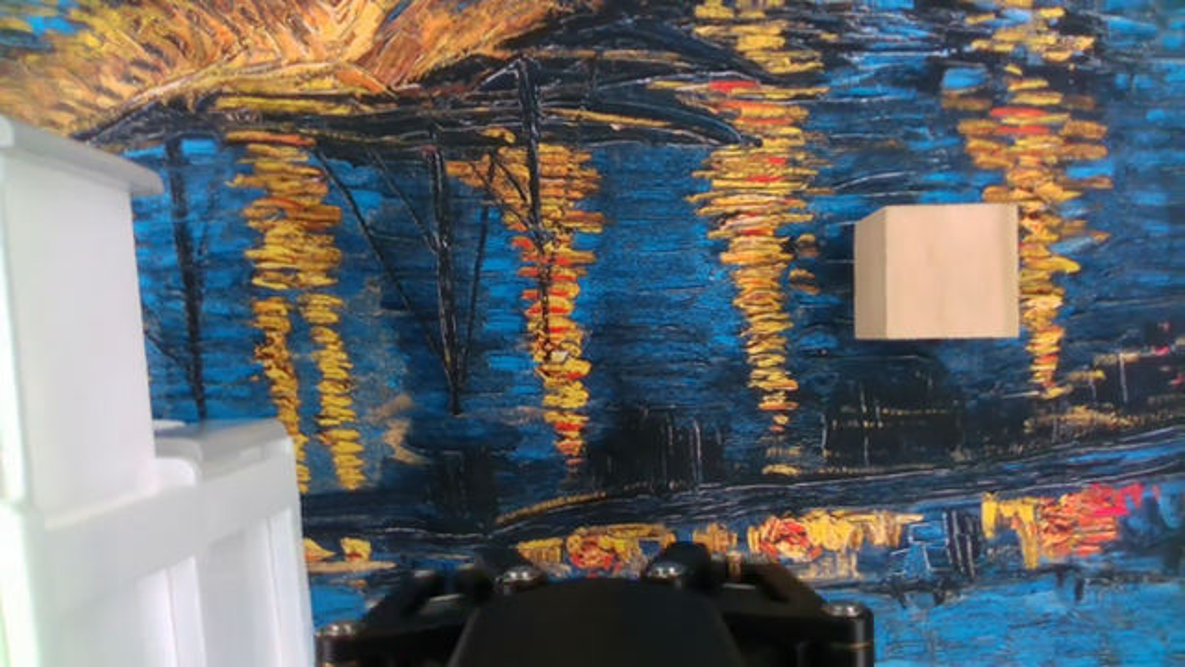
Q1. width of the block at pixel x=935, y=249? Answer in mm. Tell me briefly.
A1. Around 74 mm across.

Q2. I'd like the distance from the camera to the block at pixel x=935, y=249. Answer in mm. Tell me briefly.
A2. The depth is 381 mm.

